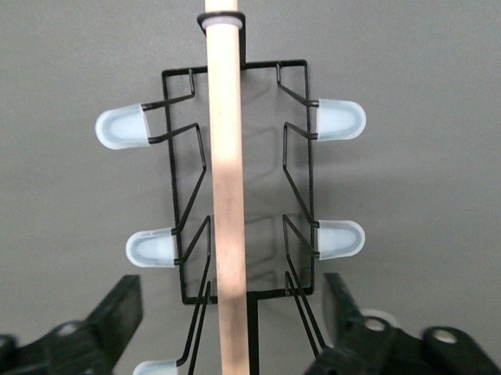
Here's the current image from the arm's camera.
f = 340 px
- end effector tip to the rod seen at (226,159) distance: 0.071 m
